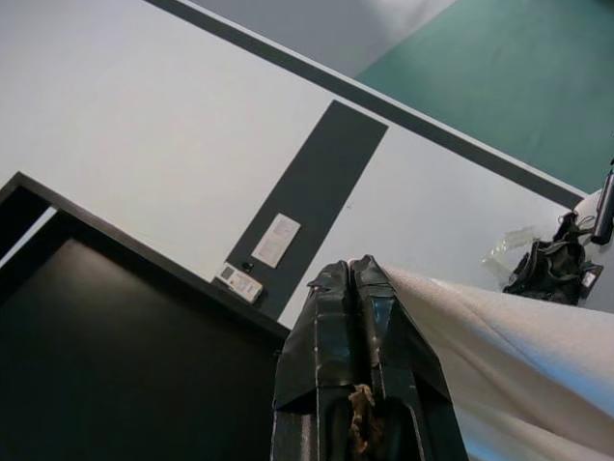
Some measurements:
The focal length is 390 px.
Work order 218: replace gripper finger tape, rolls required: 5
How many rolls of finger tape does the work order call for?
5 rolls
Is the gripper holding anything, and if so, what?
Nothing that can be clearly seen
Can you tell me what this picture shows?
A black gripper points toward a white surface with a dark stripe, where two small pale rectangular items lie near a large black panel, with white fabric and a dark bundle off to the right.
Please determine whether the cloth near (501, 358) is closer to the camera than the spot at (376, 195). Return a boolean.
true
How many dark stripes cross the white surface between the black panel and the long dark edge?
There is one dark stripe crossing it.
